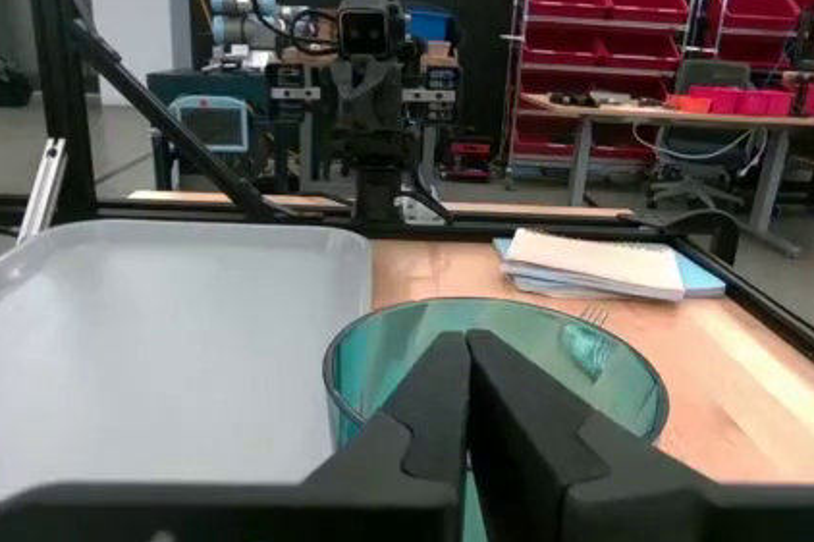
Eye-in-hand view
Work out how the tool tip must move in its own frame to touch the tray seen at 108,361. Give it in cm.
Left 22.4 centimetres; down 18.2 centimetres; forward 30.5 centimetres.
